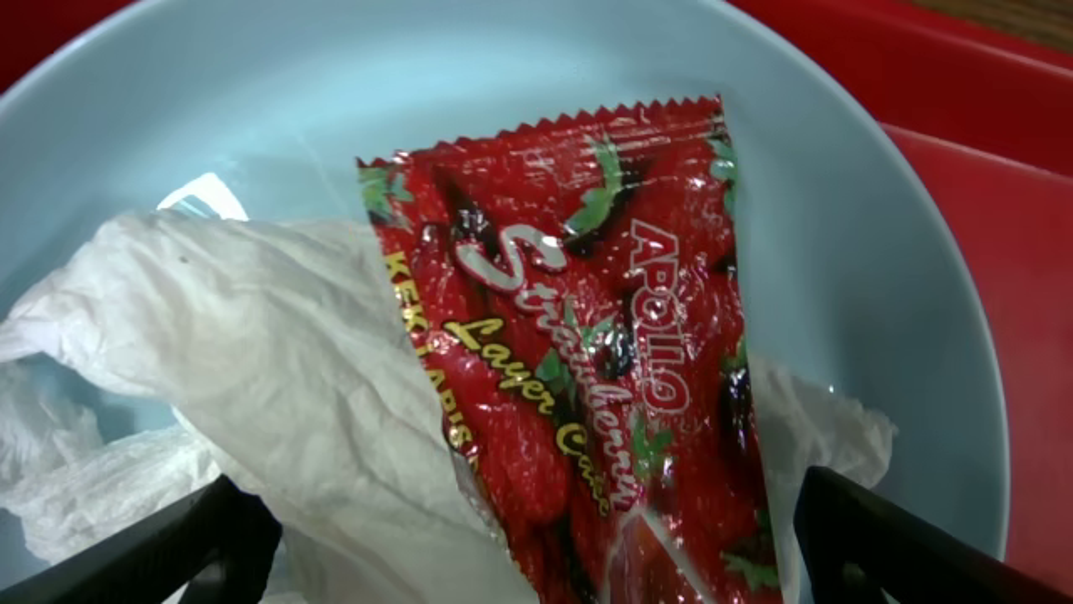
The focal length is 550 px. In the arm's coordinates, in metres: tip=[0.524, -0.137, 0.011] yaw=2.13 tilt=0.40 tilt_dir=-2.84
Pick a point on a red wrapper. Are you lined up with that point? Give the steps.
Red wrapper: pixel (585, 336)
Going straight down, the gripper lands at: (531, 496)
Error right in the picture ≈ 0.010 m
Error up in the picture ≈ 0.028 m
Picture right, in the arm's axes = (cos(yaw), sin(yaw)) = (cos(2.13), sin(2.13)) = (-0.531, 0.848)
Picture up, in the arm's axes = (-sin(yaw), cos(yaw)) = (-0.848, -0.531)
Move = error right × picture right + error up × picture up = 0.010 × (-0.531, 0.848) + 0.028 × (-0.848, -0.531) = (-0.029, -0.006) m
Goal = tip + move = (0.524, -0.137) + (-0.029, -0.006) = (0.495, -0.143) m
Length of the move = √((-0.029)² + (-0.006)²) = 0.030 m
Lined up (within 0.02 m)? 0.030 ≥ 0.02, so no
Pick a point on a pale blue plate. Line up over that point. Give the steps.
Pale blue plate: pixel (872, 252)
Going straight down, the gripper lands at: (531, 496)
Error right in the picture ≈ 0.068 m
Error up in the picture ≈ 0.043 m
Picture right, in the arm's axes = (cos(yaw), sin(yaw)) = (cos(2.13), sin(2.13)) = (-0.531, 0.848)
Picture up, in the arm's axes = (-sin(yaw), cos(yaw)) = (-0.848, -0.531)
Move = error right × picture right + error up × picture up = 0.068 × (-0.531, 0.848) + 0.043 × (-0.848, -0.531) = (-0.073, 0.035) m
Goal = tip + move = (0.524, -0.137) + (-0.073, 0.035) = (0.451, -0.102) m
Length of the move = √((-0.073)² + 0.035²) = 0.081 m
Lined up to begin with (within 0.02 m)? 0.081 ≥ 0.02, so no
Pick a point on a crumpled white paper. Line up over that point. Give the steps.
Crumpled white paper: pixel (267, 386)
Going straight down, the gripper lands at: (531, 496)
Error right in the picture ≈ -0.044 m
Error up in the picture ≈ 0.020 m
Picture right, in the arm's axes = (cos(yaw), sin(yaw)) = (cos(2.13), sin(2.13)) = (-0.531, 0.848)
Picture up, in the arm's axes = (-sin(yaw), cos(yaw)) = (-0.848, -0.531)
Move = error right × picture right + error up × picture up = -0.044 × (-0.531, 0.848) + 0.020 × (-0.848, -0.531) = (0.006, -0.048) m
Goal = tip + move = (0.524, -0.137) + (0.006, -0.048) = (0.530, -0.185) m
Length of the move = √(0.006² + (-0.048)²) = 0.048 m
Lined up to begin with (within 0.02 m)? 0.048 ≥ 0.02, so no
